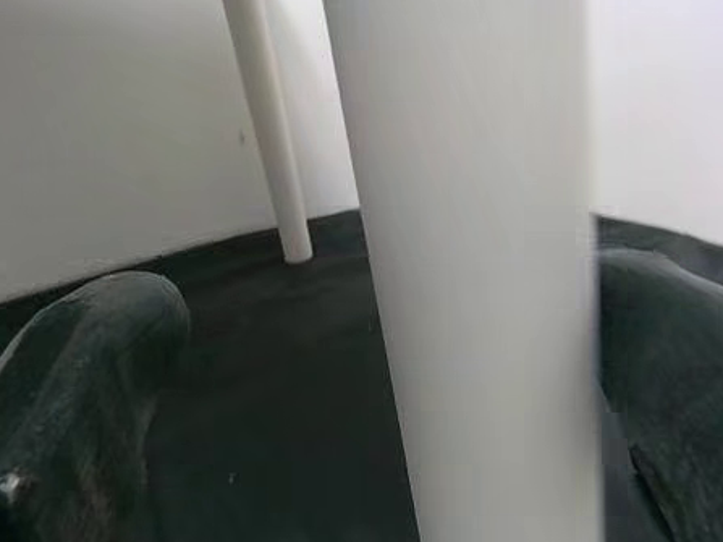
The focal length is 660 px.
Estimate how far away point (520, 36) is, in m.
0.077
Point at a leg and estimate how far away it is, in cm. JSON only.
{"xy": [469, 165], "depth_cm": 8.2}
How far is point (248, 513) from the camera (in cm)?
26.4
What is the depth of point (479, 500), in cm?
9.3
